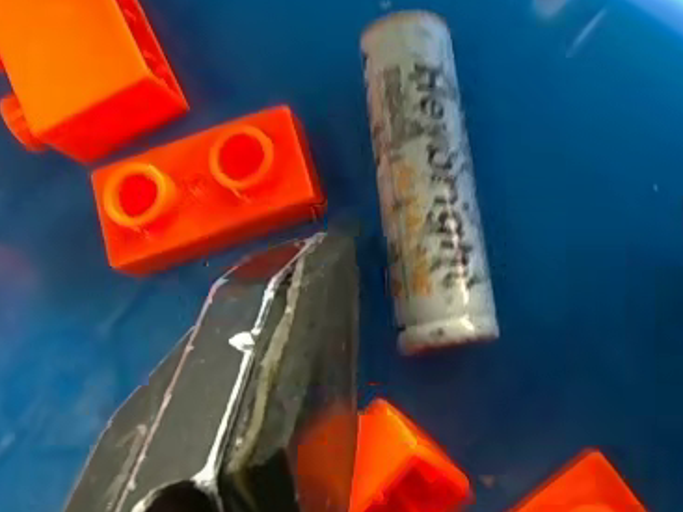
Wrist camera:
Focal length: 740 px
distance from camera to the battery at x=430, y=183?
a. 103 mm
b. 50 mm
a

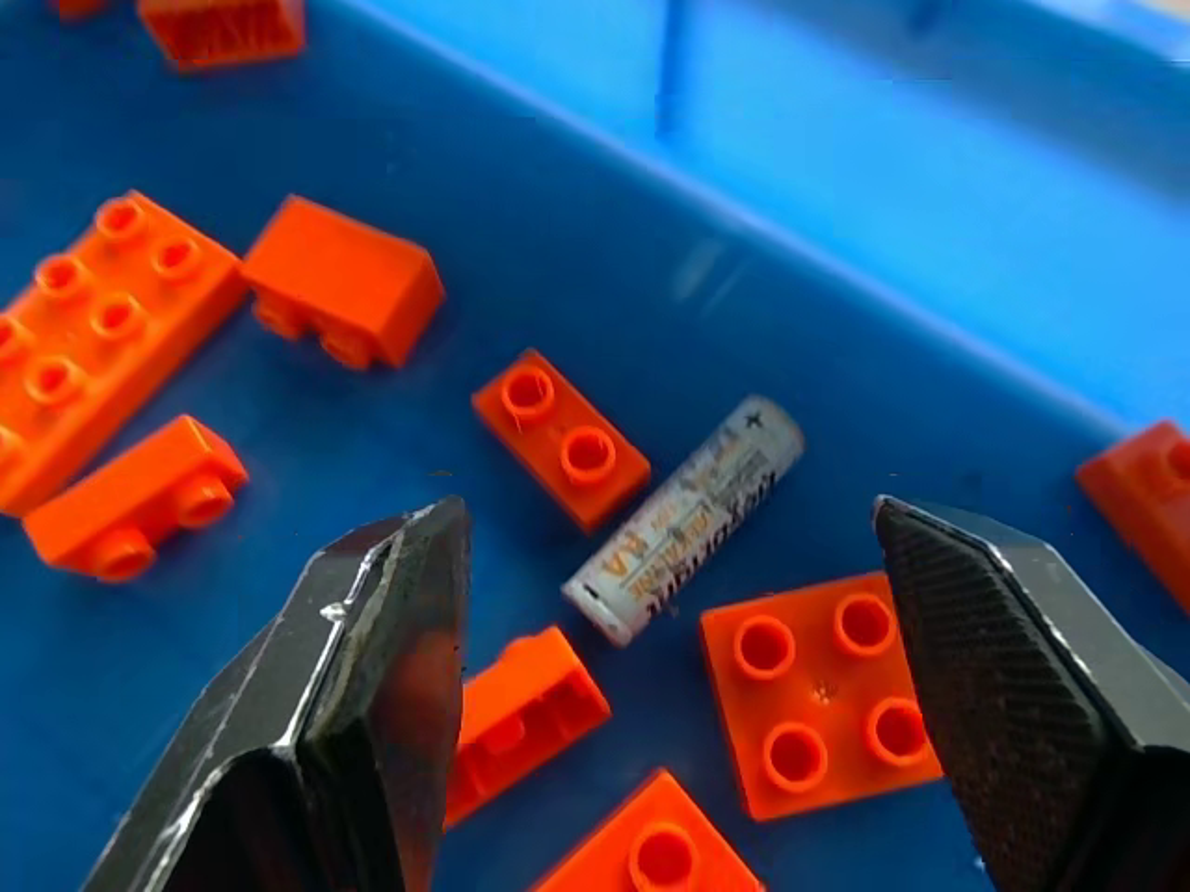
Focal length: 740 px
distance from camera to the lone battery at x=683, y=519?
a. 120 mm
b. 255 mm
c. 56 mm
a

